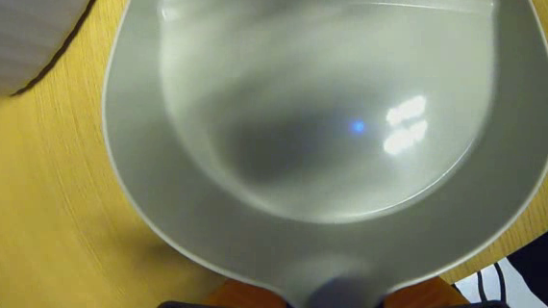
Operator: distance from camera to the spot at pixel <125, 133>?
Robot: 126 mm
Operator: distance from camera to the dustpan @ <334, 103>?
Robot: 132 mm
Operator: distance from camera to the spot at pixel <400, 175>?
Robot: 127 mm
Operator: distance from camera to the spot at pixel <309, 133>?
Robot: 135 mm
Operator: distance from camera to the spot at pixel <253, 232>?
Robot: 126 mm
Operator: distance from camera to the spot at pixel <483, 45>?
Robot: 115 mm
